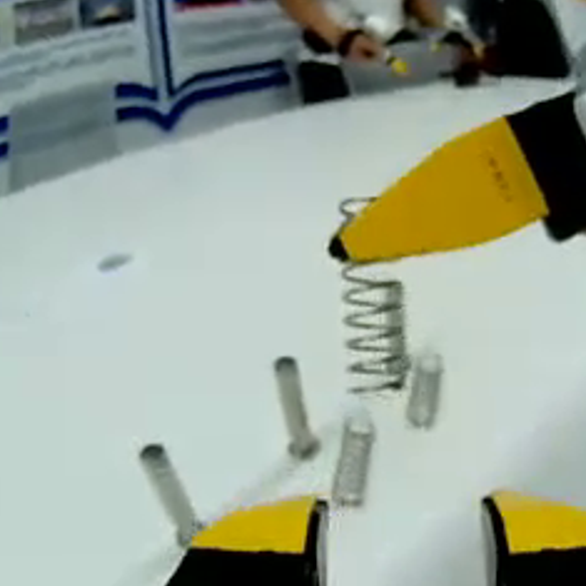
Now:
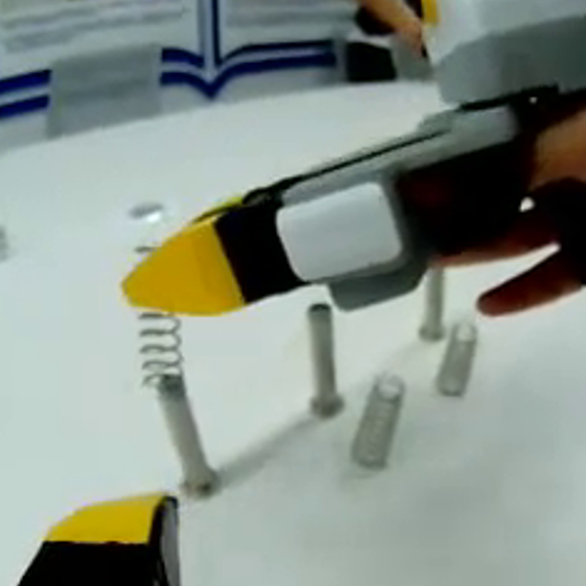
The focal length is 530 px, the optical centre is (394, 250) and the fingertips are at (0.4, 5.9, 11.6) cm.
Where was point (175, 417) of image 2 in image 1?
[161, 480]
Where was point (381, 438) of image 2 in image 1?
[357, 475]
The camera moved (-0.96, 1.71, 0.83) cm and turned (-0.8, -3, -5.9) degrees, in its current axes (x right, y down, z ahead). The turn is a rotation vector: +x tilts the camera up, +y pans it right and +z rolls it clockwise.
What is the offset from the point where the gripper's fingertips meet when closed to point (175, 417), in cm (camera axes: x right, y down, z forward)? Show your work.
Match in image 1: (161, 480)
Lens distortion: too large to triangulate
Depth by eye ≈ 18.2 cm
Right of the camera ≈ -8.3 cm
Down from the camera ≈ 6.4 cm
From the fingertips = (right, down, depth) − fingertips = (-8.3, 6.4, 18.2) − (0.4, 5.9, 11.6) = (-8.7, 0.5, 6.6) cm
Between the fingers? no
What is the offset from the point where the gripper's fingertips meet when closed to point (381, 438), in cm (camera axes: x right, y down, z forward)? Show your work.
Match in image 1: (357, 475)
Lens distortion: too large to triangulate
Depth by eye ≈ 23.3 cm
Right of the camera ≈ -0.6 cm
Down from the camera ≈ 8.7 cm
From the fingertips = (right, down, depth) − fingertips = (-0.6, 8.7, 23.3) − (0.4, 5.9, 11.6) = (-1.0, 2.8, 11.7) cm
Between the fingers? no
